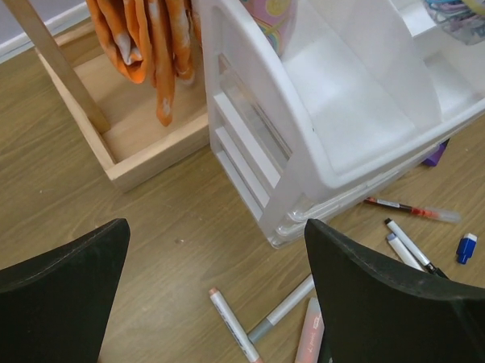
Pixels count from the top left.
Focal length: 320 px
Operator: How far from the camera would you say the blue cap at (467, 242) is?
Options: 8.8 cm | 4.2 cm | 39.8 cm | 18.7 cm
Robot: 39.8 cm
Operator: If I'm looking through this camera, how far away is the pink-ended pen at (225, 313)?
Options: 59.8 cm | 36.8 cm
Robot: 36.8 cm
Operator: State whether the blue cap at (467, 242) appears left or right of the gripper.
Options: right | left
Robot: right
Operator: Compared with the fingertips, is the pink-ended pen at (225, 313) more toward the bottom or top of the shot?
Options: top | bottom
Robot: bottom
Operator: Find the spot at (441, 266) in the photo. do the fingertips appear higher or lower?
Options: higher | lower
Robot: higher
